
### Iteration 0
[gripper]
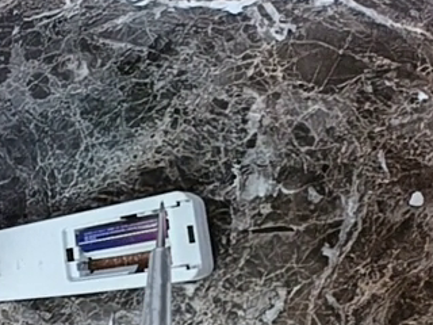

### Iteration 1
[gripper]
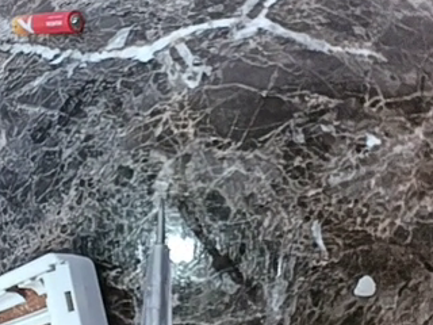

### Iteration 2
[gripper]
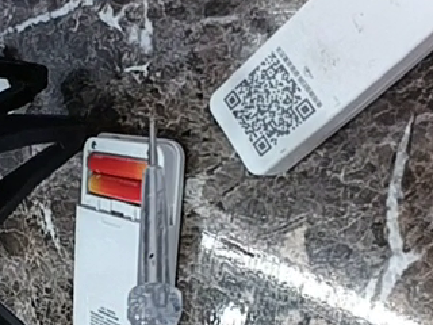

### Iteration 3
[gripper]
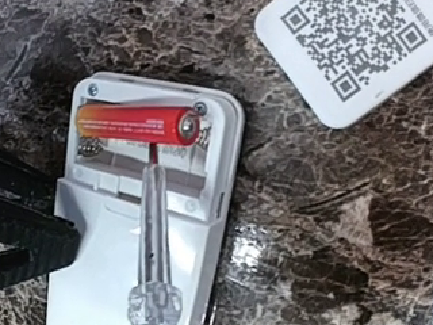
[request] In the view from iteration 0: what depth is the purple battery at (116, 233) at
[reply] 18.6 centimetres.
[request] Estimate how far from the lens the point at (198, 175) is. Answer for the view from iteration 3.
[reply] 12.7 centimetres.
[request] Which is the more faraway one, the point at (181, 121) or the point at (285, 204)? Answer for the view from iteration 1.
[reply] The point at (181, 121).
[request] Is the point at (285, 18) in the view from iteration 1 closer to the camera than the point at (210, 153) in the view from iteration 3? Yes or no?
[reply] No.
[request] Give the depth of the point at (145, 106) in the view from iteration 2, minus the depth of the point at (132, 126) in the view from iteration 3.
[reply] 8.7 centimetres.
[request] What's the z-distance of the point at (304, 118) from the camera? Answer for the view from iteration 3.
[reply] 13.0 centimetres.
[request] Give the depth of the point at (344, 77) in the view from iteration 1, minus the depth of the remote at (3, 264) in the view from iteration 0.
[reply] -6.4 centimetres.
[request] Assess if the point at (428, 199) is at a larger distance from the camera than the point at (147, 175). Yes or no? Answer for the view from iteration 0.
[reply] No.
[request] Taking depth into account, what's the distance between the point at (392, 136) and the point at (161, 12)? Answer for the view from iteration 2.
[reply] 11.7 centimetres.
